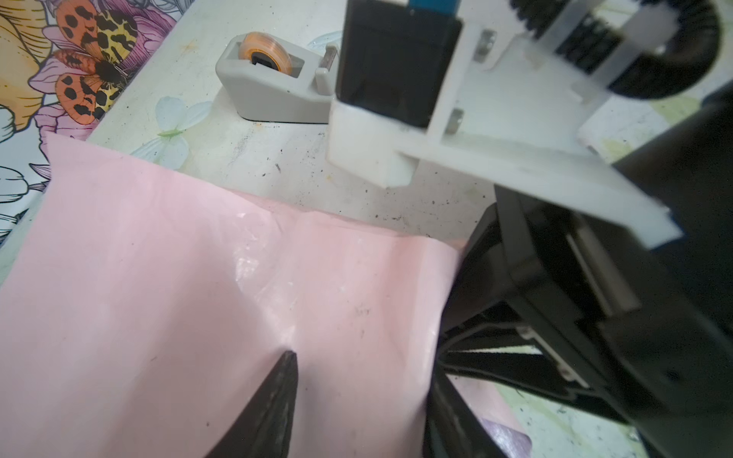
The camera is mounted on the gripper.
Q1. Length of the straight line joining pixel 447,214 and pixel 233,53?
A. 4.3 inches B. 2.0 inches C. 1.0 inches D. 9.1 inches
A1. D.

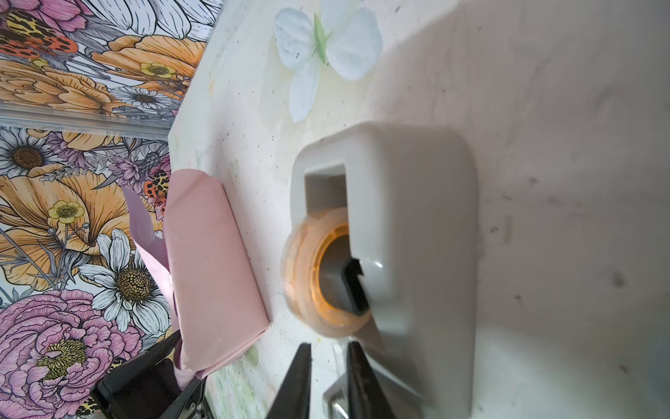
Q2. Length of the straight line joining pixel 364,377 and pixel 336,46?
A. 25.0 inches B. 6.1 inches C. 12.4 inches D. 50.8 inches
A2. B.

